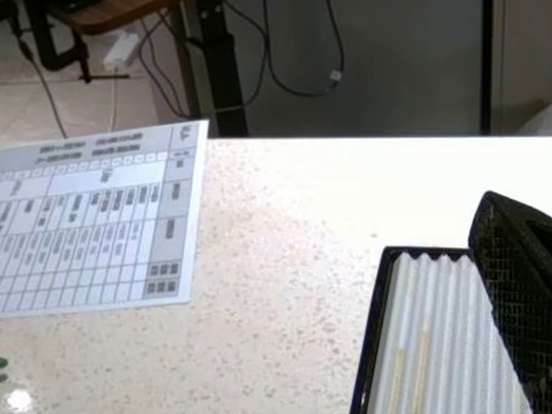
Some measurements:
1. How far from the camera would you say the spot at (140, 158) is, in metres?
0.59 m
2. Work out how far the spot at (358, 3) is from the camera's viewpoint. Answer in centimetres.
183 cm
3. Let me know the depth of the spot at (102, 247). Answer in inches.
20 in
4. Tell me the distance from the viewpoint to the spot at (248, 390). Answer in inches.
15 in
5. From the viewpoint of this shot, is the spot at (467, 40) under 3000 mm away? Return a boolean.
True
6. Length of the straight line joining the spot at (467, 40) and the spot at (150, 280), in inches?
59 in
